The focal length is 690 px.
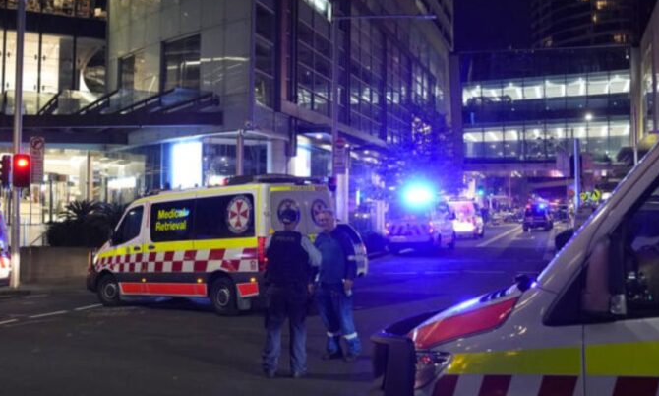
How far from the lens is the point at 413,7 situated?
56640 millimetres

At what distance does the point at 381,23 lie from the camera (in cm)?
4377

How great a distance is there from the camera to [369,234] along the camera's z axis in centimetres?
2652

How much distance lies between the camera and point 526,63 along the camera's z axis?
6714 centimetres

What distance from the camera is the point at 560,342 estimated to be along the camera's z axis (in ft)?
8.86

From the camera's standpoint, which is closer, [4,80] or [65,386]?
[65,386]

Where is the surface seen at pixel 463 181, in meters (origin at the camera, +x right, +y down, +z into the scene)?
(11.00, -1.33, 55.52)

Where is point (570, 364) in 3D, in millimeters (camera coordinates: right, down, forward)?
(954, 660, 2656)

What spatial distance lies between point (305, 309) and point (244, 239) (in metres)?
4.78

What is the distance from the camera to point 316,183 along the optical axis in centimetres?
1297

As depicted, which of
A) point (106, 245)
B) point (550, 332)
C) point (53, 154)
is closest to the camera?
point (550, 332)

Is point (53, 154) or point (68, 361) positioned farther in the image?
point (53, 154)

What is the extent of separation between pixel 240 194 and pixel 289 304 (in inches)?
208

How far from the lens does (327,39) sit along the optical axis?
3474 cm

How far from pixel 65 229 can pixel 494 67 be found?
55.1m

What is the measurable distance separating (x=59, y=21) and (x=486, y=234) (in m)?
26.2

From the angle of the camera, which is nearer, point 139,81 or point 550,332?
point 550,332

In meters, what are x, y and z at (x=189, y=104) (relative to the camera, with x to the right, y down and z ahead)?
(-5.36, -3.59, 26.97)

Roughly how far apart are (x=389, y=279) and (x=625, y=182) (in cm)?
1429

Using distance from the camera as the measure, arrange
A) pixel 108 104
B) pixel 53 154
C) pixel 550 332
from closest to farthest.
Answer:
pixel 550 332, pixel 108 104, pixel 53 154

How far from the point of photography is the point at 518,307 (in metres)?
2.93

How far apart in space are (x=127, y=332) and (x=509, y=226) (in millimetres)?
50313

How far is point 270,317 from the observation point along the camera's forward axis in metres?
7.36
